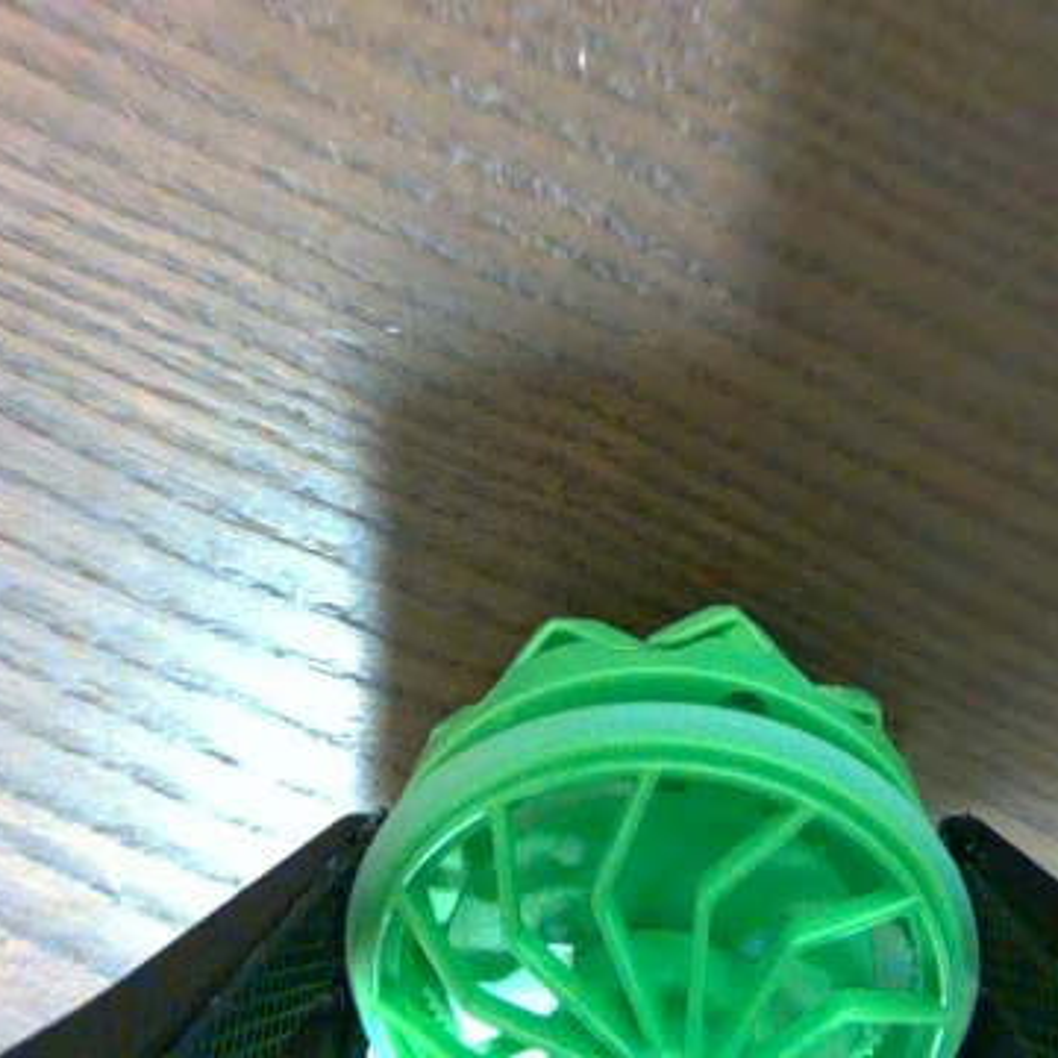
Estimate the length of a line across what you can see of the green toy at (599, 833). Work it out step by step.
Physical size: about 4.4 cm
Edges: (380, 833), (933, 833)
Apparent size = 933 - 380 = 553 px
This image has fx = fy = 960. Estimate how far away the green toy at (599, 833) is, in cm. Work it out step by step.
Distance = focal length * physical size / apparent size = 960 * 4.4 / 553 = 7.6 cm
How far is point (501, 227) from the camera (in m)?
0.093
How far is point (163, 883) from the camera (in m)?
0.107
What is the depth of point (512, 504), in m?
0.099
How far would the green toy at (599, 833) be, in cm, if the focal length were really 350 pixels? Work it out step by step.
Distance = focal length * physical size / apparent size = 350 * 4.4 / 553 = 2.8 cm
